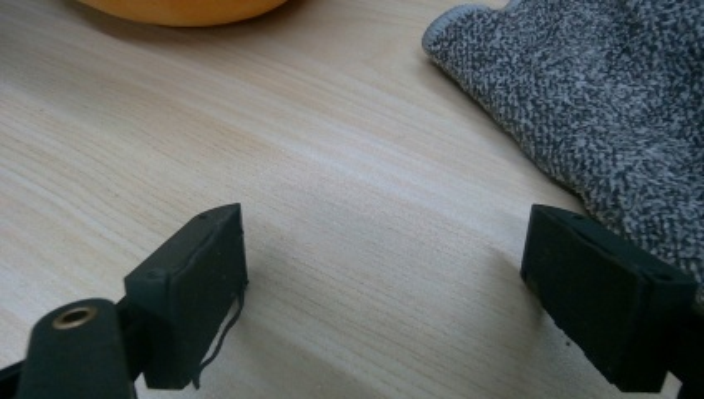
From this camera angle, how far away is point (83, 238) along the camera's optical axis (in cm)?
11.0

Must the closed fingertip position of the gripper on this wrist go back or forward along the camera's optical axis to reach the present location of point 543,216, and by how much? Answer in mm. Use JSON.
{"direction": "back", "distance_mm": 34}

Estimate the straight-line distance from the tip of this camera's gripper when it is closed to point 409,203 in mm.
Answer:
13

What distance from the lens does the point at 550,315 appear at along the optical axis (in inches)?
3.65

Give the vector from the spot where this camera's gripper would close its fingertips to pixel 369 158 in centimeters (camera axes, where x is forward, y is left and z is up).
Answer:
(1.2, 0.2, 2.3)

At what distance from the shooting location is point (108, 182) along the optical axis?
0.12m

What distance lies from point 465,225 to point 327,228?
43mm

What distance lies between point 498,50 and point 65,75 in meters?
0.17

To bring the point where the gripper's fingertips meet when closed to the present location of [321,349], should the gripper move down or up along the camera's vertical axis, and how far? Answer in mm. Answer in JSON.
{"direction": "down", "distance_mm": 31}

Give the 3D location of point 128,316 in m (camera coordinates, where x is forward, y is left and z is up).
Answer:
(0.061, 0.038, -0.020)

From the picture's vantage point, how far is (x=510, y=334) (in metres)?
0.10

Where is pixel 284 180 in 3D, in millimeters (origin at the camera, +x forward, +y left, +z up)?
(120, 22, 7)

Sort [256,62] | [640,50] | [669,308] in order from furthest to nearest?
[256,62] > [640,50] > [669,308]

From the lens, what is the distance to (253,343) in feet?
0.31

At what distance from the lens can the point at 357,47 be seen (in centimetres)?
15.3

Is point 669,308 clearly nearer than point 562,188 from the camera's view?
Yes

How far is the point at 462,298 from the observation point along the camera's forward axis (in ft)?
0.33

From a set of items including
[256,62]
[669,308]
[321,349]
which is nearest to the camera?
[669,308]

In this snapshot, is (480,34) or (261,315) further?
(480,34)

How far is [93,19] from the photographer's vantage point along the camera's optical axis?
0.536 ft

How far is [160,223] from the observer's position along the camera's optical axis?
113 mm

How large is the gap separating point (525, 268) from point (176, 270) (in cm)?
8.9

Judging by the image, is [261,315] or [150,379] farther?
[261,315]

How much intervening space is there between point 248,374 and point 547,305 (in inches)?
2.94

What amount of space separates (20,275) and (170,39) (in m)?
0.11

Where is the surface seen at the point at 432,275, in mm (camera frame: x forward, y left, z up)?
(104, -24, -22)
